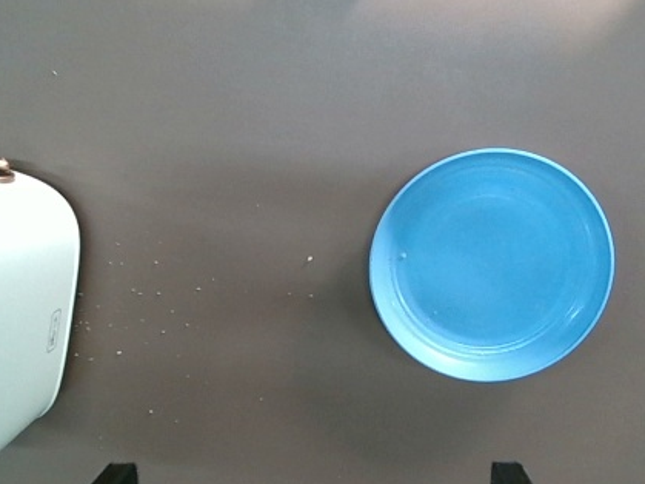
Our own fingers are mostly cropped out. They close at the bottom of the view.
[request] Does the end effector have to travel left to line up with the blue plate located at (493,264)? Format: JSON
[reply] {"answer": false}
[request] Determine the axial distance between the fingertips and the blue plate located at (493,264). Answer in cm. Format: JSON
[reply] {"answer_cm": 34.5}
